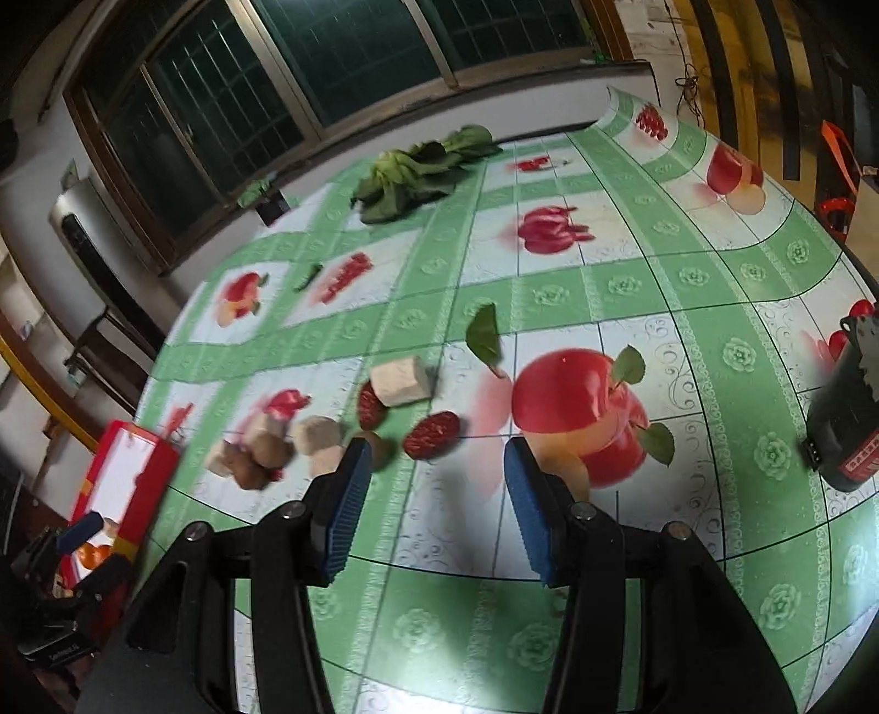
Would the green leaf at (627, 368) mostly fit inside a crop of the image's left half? no
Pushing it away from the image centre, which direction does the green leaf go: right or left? right
